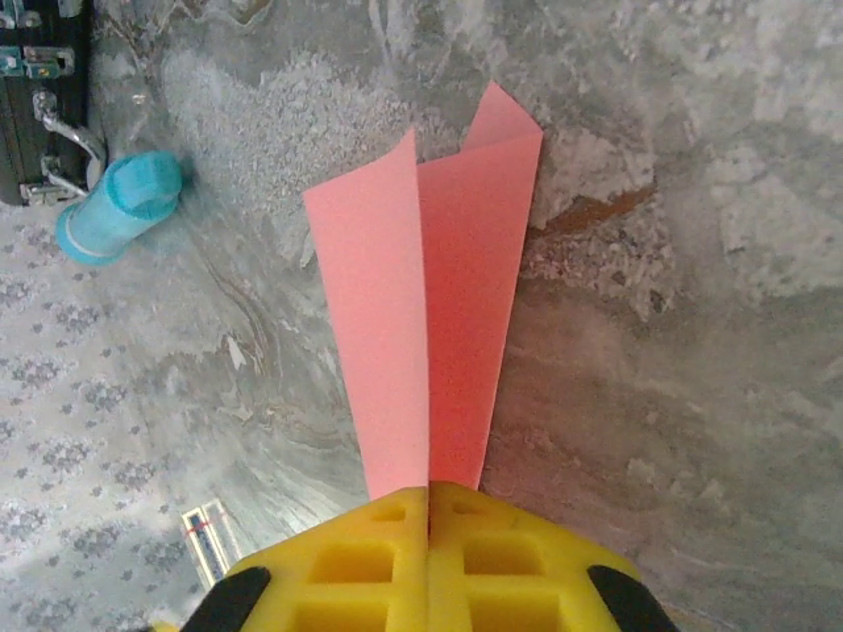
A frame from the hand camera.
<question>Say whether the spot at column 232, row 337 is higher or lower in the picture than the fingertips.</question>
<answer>Higher.</answer>
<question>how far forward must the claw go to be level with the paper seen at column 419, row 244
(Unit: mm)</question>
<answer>40 millimeters.</answer>
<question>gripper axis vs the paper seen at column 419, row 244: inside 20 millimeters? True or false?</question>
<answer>false</answer>
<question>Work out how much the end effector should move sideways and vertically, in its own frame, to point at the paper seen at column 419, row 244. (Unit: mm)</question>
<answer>2 millimeters left, 38 millimeters up.</answer>
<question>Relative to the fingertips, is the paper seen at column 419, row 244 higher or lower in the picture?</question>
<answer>Higher.</answer>
